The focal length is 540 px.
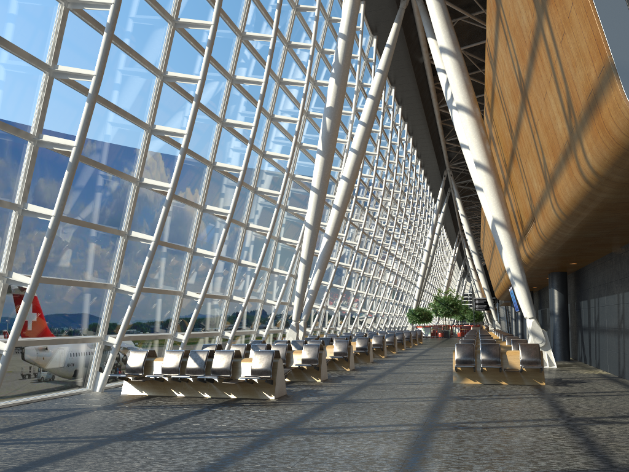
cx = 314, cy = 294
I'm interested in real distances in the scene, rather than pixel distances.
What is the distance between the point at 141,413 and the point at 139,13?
7.38m

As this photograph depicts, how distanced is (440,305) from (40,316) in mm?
42106

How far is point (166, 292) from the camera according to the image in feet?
42.8

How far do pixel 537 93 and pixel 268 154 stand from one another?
30.2 feet

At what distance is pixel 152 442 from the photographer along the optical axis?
6.30 meters

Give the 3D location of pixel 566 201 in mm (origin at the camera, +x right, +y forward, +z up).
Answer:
(4114, 8857, 1519)

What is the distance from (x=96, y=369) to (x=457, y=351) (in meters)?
7.80

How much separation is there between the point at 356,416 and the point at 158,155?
7.30 m

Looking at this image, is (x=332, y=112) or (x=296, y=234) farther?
(x=296, y=234)

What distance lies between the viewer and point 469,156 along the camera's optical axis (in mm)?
18540

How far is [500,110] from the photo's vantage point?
502 inches

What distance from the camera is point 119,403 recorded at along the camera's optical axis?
9484 mm

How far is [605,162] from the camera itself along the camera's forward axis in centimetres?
640

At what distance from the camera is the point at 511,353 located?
39.1 feet

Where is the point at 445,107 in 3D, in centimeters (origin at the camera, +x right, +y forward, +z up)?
(944, 3899, 1345)

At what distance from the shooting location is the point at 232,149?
1466 centimetres

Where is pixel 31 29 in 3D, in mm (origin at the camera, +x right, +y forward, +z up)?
(-4256, 8148, 3995)

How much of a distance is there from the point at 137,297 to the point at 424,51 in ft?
69.9

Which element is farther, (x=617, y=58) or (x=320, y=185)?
(x=320, y=185)

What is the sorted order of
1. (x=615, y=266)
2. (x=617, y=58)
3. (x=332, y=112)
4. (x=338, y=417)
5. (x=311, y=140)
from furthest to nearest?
(x=311, y=140), (x=332, y=112), (x=615, y=266), (x=338, y=417), (x=617, y=58)

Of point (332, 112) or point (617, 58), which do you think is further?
point (332, 112)

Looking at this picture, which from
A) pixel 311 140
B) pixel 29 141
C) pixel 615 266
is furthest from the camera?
pixel 311 140

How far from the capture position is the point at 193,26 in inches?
432
